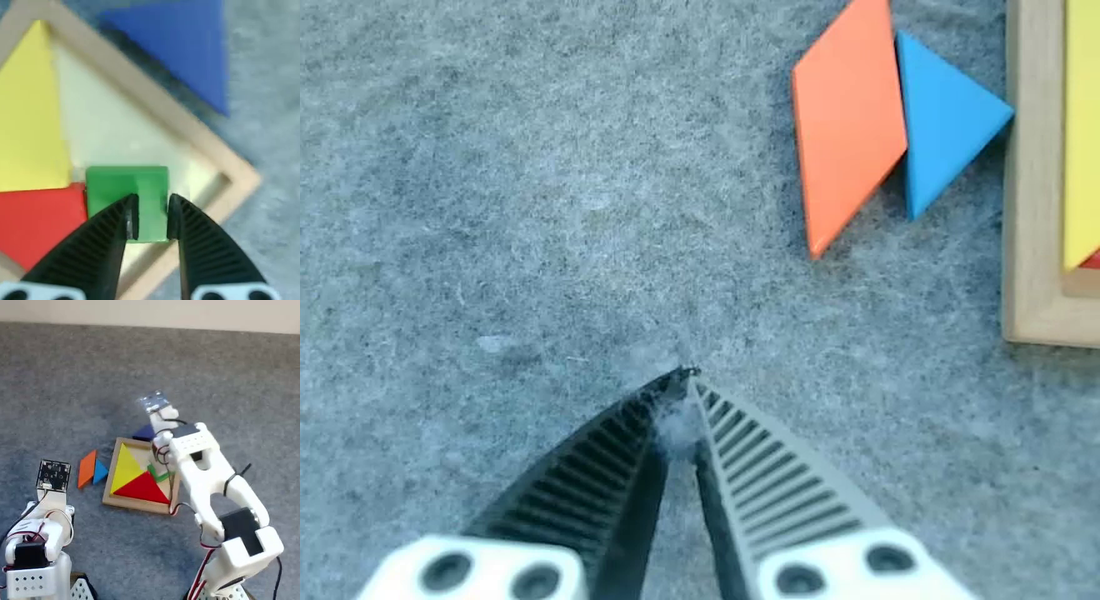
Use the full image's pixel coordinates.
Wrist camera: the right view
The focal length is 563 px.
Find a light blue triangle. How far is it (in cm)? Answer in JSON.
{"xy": [944, 119], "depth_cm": 13.1}
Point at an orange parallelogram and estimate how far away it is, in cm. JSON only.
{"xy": [847, 119], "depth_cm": 13.5}
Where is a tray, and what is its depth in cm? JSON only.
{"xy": [1031, 251], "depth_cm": 12.4}
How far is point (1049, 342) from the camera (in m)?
0.122
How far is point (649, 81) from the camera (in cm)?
15.7
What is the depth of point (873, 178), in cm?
13.1
